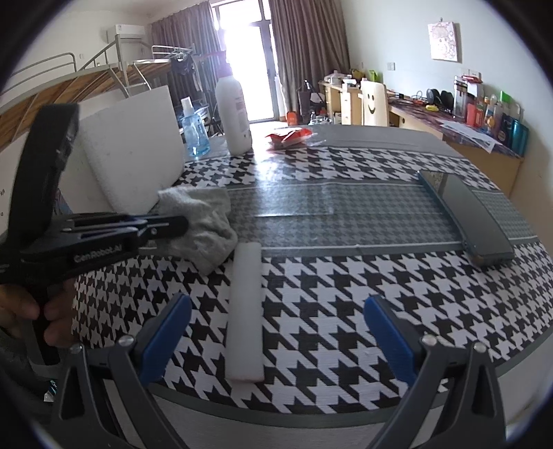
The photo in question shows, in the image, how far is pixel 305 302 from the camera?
0.138 meters

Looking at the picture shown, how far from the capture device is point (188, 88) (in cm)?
287.4

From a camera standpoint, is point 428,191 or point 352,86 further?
point 352,86

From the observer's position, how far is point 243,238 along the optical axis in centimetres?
19.3

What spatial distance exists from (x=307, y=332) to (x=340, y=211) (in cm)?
12.4

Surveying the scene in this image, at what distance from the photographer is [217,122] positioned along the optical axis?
2.628m

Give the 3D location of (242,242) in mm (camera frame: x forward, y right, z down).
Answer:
(190, -31, 6)

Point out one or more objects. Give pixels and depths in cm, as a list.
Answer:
- white foam stick (245, 311): 13.0 cm
- houndstooth-patterned counter (346, 283): 14.4 cm

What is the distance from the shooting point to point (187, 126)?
13.98 inches

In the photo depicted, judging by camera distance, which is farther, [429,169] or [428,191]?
[429,169]

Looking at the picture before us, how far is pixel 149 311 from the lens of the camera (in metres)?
0.143

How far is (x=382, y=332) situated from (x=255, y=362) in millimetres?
70

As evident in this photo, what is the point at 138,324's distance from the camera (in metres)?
0.134

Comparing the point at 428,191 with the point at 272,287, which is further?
the point at 428,191

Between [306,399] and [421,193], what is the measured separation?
24.6 cm

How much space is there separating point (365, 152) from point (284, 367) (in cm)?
32.6

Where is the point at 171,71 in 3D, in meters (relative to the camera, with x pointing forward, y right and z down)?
(2.604, -1.909, -2.960)

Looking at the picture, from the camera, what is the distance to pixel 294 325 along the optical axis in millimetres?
127
